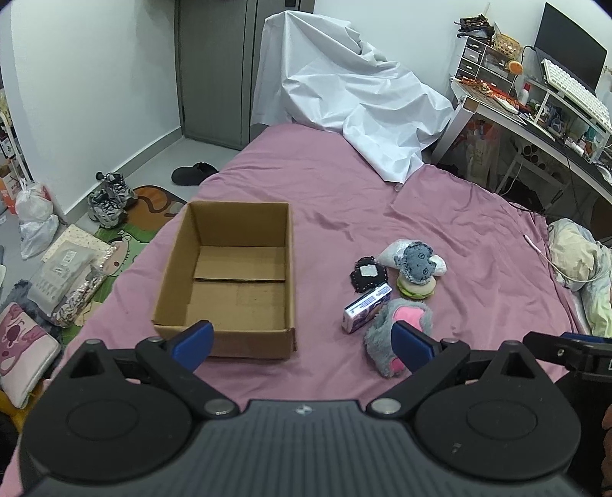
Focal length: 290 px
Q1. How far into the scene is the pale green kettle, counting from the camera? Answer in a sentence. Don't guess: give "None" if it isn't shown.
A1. None

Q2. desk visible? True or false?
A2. true

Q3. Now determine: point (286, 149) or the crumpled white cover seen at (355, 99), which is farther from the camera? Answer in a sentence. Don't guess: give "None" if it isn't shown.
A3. Looking at point (286, 149) and the crumpled white cover seen at (355, 99), the one further back is the crumpled white cover seen at (355, 99).

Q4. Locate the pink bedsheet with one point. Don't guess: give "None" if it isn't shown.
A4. (344, 183)

